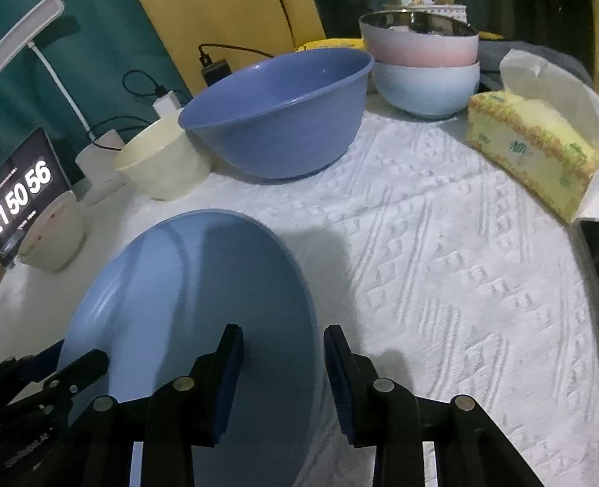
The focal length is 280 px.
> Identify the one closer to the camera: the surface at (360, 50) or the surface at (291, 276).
surface at (291, 276)
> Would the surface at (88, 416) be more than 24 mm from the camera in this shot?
yes
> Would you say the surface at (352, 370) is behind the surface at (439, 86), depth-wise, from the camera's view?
no
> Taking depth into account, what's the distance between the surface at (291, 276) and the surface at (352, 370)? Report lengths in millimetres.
55
